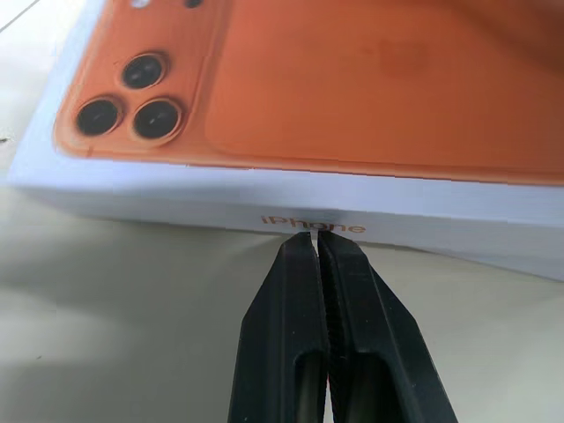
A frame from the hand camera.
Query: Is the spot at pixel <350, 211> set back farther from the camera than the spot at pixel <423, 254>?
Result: No
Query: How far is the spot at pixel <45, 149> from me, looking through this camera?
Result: 3.8 inches
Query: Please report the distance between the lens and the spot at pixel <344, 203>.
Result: 3.2 inches
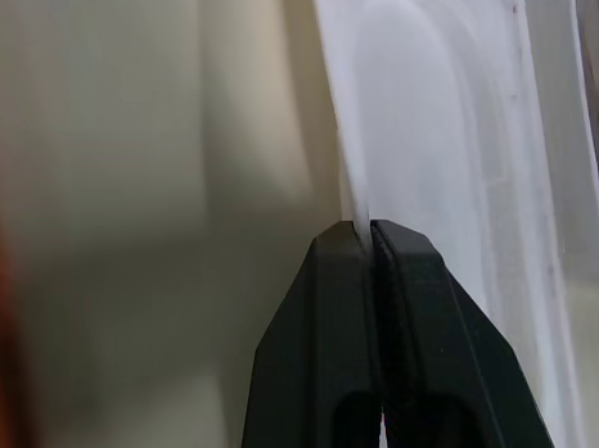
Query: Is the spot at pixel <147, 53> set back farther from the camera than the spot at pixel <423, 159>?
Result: No
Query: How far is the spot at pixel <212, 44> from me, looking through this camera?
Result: 4.2 inches
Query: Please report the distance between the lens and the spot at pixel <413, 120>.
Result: 5.2 inches
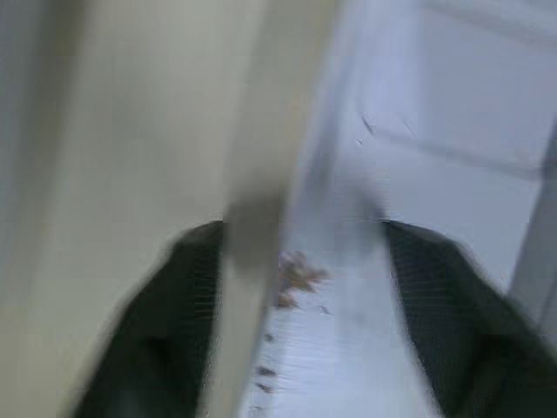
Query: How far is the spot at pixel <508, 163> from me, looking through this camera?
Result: 4.1 inches
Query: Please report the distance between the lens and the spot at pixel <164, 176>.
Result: 4.1 inches
